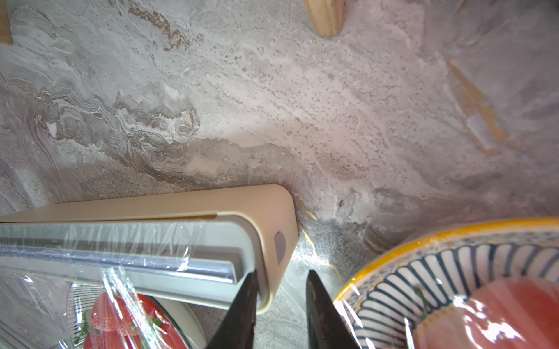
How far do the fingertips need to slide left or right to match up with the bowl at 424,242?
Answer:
0.065 m right, more or less.
